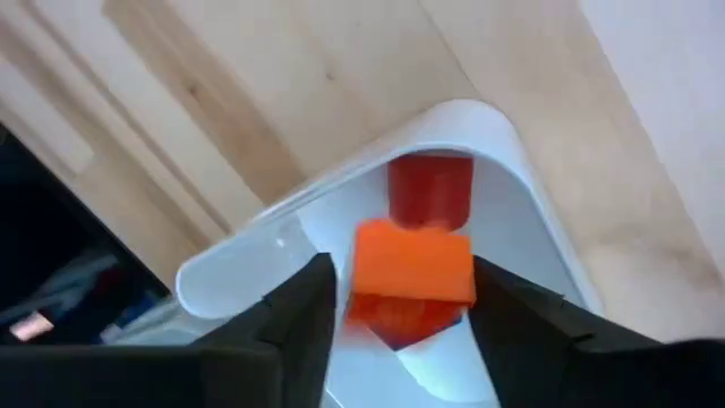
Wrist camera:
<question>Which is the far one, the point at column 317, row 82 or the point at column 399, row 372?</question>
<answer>The point at column 399, row 372.</answer>
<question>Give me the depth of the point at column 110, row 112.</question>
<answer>About 22.8 cm.</answer>
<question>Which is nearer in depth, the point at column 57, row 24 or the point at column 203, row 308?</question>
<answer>The point at column 203, row 308.</answer>
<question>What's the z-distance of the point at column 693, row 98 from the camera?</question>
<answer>About 13.2 cm.</answer>
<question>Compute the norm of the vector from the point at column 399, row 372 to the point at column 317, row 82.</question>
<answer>About 17.4 cm.</answer>
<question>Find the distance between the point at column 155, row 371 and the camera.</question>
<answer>About 3.6 cm.</answer>
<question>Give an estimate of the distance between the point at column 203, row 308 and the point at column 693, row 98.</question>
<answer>About 20.4 cm.</answer>
